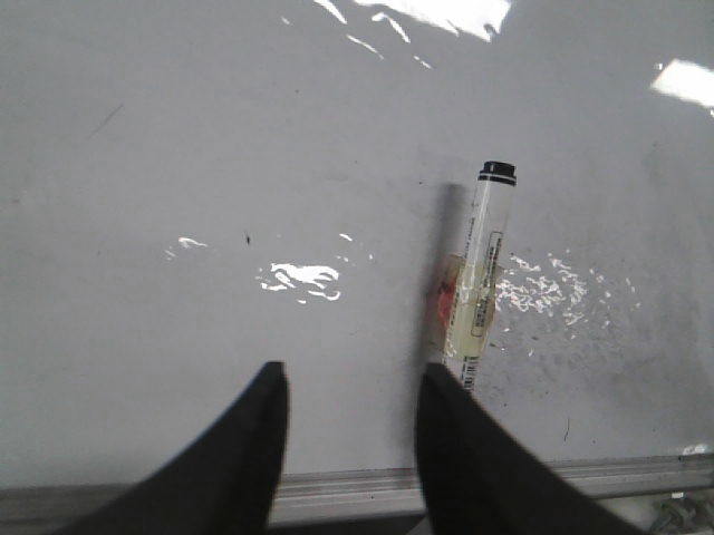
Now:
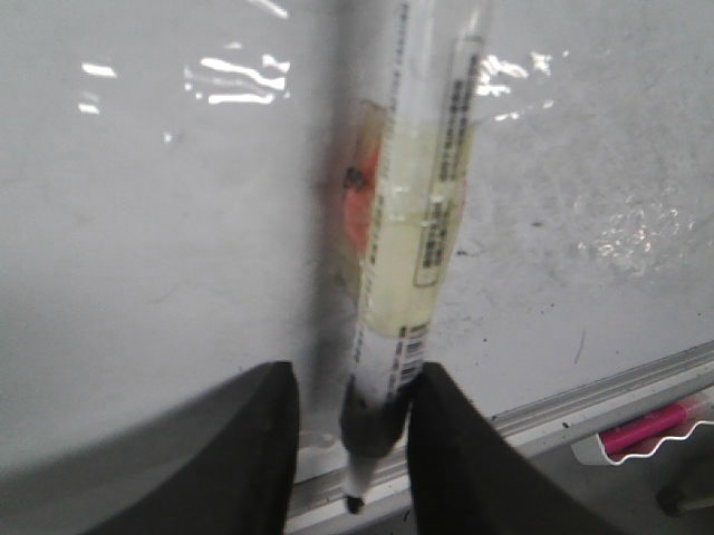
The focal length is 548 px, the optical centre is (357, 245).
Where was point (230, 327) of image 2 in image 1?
[377, 356]
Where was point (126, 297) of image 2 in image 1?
[340, 329]
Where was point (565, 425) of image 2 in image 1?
hidden
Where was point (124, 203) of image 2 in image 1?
[349, 286]
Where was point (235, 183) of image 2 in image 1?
[392, 286]
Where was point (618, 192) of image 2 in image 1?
[583, 329]
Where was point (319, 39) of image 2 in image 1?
[434, 230]
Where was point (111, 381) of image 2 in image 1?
[324, 371]
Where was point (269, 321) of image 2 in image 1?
[394, 358]
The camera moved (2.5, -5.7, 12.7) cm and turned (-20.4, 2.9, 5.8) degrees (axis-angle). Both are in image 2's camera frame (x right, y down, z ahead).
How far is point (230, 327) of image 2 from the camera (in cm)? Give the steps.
Match in image 1: (377, 356)
Lens distortion: small
Without the rotation = (377, 356) rotated by (20.4, -2.9, -5.8) degrees = (350, 158)
Disparity in y = 158 - 327 = -169 px
Pixels from centre = 158 - 245 = -87 px
Depth = (focal length * move down - pixels from centre * move ahead) / disparity = (548 * (-5.7) - (-87) * 12.7) / (-169) = (-3123.6 - (-1104.9)) / (-169) = -2018.7 / (-169) = 11.9 cm
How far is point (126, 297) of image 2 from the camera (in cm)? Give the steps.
Match in image 1: (340, 329)
Lens distortion: small
Without the rotation = (340, 329) rotated by (20.4, -2.9, -5.8) degrees = (310, 135)
Disparity in x = 310 - 126 = 184 px
Pixels from centre = 310 - 357 = -47 px
Depth = (focal length * move right - pixels from centre * move ahead) / disparity = (548 * 2.5 - (-47) * 12.7) / 184 = (1370 - (-596.9)) / 184 = 1966.9 / 184 = 10.7 cm
